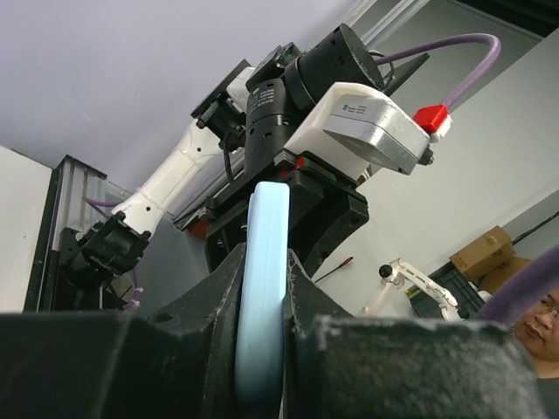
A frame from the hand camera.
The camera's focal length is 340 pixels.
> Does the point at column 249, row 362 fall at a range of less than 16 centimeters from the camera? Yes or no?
Yes.
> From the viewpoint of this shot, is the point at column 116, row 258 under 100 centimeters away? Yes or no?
Yes.
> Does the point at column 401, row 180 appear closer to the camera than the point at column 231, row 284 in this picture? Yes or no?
No.
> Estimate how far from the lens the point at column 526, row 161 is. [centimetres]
200.0
